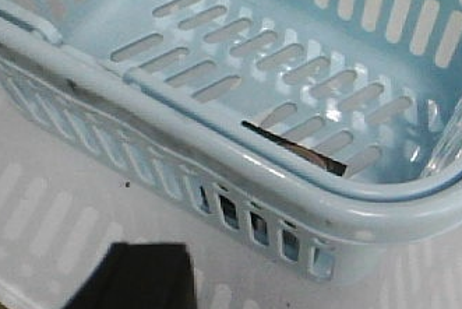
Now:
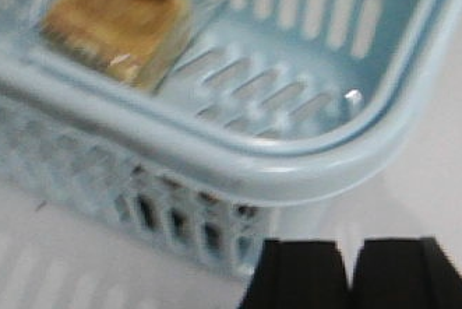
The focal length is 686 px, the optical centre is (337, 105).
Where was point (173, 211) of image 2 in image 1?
[253, 213]
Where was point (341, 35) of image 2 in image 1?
[424, 43]
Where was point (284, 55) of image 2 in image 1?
[363, 55]
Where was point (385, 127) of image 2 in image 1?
out of view
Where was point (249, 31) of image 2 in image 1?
[329, 28]
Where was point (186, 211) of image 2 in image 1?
[267, 219]
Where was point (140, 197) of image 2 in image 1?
[222, 195]
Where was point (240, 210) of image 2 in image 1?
hidden
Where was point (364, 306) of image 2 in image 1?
on the gripper
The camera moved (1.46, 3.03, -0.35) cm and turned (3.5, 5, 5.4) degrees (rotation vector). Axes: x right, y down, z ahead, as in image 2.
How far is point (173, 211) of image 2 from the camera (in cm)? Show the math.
In image 1: (253, 213)
Lens distortion: small
Corrected for the turn = (253, 213) rotated by (-3.5, -5, -5.4) degrees = (203, 269)
Shift in y = 269 − 211 = 58 px
Pixels from centre = 269 − 105 = 164 px
Depth = (focal length × move down − pixels from centre × move ahead) / shift = (686 × 3.03 − 164 × (-0.35)) / 58 = (2078.58 − (-57.4)) / 58 = 2135.98 / 58 = 36.8 cm
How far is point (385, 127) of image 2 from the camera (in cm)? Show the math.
In image 1: out of view, so can't triangulate
Estimated depth ≈ 25.3 cm
